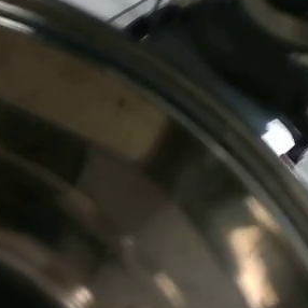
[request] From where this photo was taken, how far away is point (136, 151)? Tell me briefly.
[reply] Point (136, 151) is at a depth of 9.5 inches.
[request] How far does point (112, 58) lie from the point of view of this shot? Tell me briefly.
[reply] The range from the camera to point (112, 58) is 9.1 inches.
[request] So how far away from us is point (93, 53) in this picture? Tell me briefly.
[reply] By my estimate, point (93, 53) is 9.0 inches from the camera.
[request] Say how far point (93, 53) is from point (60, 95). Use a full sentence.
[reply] The direct distance between point (93, 53) and point (60, 95) works out to 0.8 inches.
